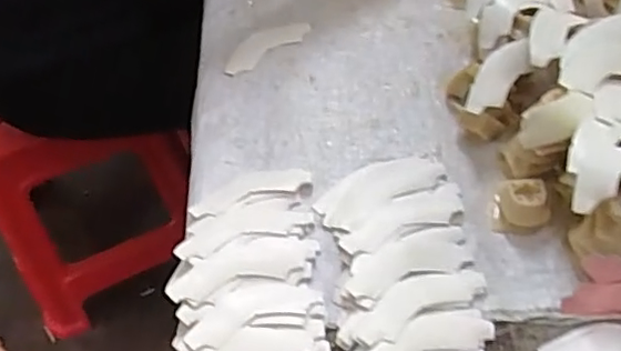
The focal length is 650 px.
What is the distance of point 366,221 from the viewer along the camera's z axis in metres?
0.597

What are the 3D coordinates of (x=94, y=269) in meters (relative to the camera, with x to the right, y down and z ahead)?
(-0.406, 0.176, 1.226)

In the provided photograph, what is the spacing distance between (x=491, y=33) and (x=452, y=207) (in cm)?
18.4

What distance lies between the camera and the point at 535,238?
23.22 inches

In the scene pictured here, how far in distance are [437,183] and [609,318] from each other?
18.8 cm

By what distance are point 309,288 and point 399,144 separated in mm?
185

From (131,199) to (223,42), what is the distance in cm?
81.7

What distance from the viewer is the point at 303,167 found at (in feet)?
2.114

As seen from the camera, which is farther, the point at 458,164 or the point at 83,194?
the point at 83,194

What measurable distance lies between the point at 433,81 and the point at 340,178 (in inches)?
6.31

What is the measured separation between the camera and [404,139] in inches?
26.02

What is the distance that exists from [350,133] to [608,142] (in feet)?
0.798

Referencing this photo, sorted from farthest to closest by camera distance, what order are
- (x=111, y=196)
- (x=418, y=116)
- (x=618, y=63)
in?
(x=111, y=196)
(x=418, y=116)
(x=618, y=63)

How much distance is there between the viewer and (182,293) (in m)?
0.540

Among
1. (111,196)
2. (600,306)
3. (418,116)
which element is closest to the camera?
(600,306)

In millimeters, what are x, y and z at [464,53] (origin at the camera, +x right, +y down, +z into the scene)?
(173, -137, 733)

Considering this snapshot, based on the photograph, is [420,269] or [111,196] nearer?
[420,269]

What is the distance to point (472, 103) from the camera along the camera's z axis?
0.613 metres

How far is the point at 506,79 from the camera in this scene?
60.9 cm

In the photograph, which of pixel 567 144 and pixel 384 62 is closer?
pixel 567 144

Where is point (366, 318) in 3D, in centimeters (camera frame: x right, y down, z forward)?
(4.6, 11.7, 53.7)

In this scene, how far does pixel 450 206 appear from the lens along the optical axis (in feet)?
1.979

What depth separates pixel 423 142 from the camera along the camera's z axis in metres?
0.656
